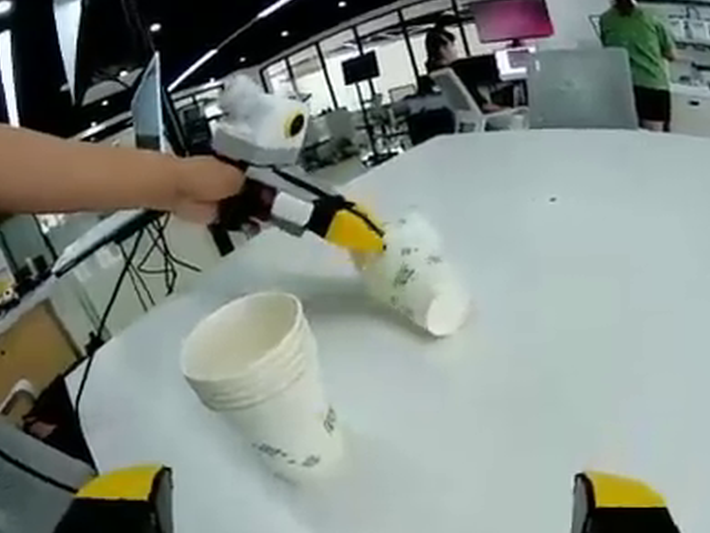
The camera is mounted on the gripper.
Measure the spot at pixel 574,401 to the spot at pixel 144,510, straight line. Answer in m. 0.240
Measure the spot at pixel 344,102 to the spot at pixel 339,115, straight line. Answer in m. 0.440
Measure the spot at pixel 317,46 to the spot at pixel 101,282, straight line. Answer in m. 4.937
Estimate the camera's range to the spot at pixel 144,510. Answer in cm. 7.0
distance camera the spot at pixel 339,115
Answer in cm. 514.5
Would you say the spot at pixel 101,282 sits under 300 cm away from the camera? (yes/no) Yes
